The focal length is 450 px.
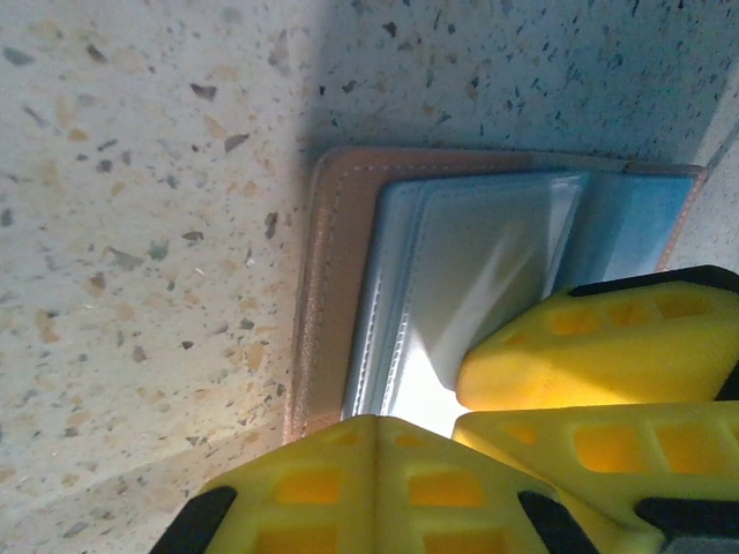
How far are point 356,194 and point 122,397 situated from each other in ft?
0.157

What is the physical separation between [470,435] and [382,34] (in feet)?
0.240

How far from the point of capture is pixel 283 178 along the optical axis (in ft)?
0.227

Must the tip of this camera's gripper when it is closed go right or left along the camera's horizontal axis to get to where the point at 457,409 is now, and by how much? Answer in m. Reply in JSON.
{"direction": "right", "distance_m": 0.022}

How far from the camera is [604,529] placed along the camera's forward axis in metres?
0.066

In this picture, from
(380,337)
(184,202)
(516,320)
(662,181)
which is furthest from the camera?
(662,181)

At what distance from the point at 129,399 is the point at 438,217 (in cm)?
6.0

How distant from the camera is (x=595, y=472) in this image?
7.2 centimetres

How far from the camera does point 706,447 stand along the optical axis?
71mm

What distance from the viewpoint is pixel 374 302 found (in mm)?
83

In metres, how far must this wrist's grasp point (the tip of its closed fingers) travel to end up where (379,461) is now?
0.023

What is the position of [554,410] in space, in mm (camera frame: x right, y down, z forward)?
(35, 26, 85)

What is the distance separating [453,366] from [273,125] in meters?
0.071

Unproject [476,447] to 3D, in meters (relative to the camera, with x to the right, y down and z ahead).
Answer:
(0.021, 0.033, 0.086)

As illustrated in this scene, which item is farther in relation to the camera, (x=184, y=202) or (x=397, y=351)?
(x=397, y=351)

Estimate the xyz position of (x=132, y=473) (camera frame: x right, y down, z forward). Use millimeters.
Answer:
(-40, 33, 75)

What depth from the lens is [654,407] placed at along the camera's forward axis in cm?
7.9

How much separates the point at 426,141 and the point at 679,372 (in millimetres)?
76

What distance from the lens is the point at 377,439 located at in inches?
3.07

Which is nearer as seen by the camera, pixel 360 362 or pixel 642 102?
pixel 360 362

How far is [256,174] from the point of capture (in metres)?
0.066

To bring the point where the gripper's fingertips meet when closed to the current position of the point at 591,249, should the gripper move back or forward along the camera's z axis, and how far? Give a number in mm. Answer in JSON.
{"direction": "forward", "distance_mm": 38}

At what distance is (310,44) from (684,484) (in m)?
0.085

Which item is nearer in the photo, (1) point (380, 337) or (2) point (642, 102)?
(1) point (380, 337)

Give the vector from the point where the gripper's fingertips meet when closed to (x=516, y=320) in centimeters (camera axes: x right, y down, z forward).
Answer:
(3.7, -2.3, 2.3)

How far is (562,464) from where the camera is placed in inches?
2.94

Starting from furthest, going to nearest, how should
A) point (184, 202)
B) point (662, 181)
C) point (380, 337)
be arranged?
1. point (662, 181)
2. point (380, 337)
3. point (184, 202)
